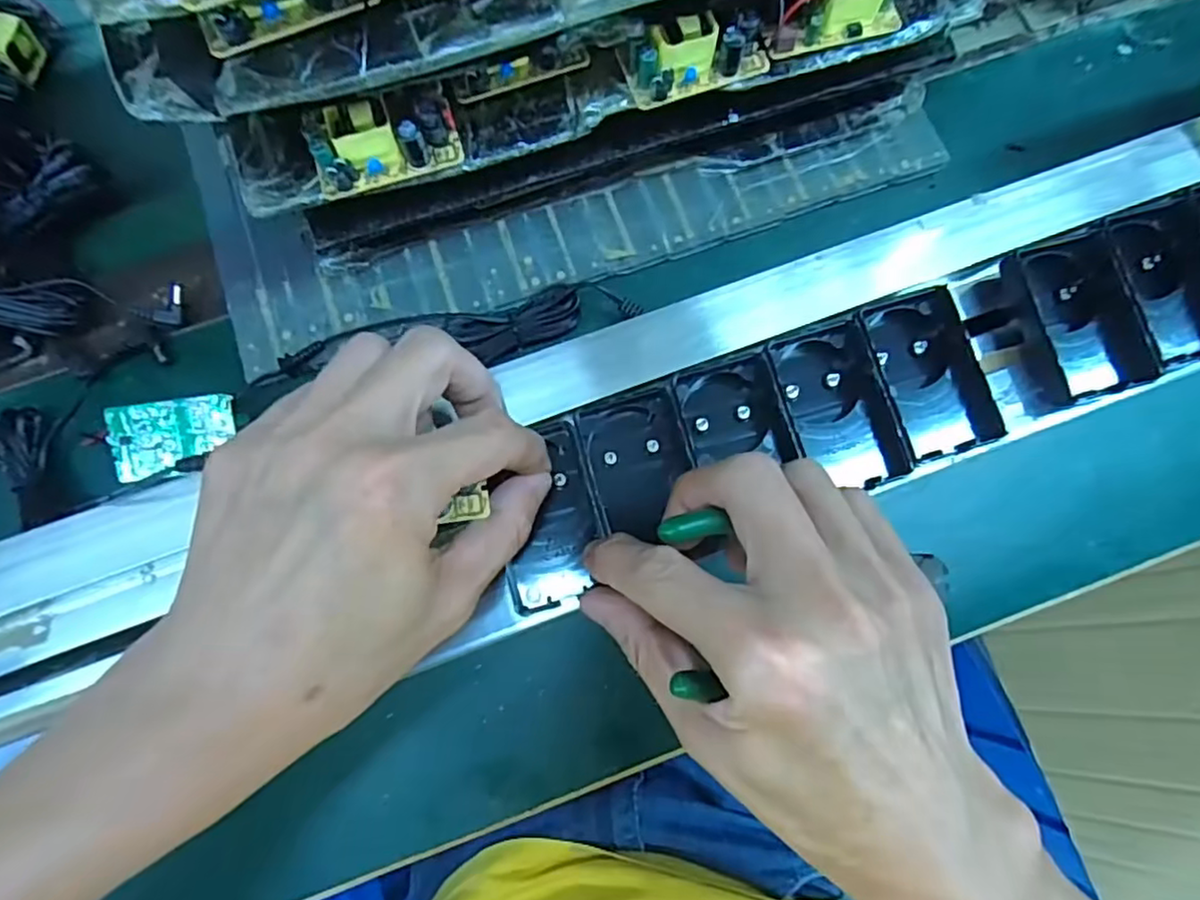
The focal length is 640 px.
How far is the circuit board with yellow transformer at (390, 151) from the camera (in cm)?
27.7
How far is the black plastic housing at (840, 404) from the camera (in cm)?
27.8
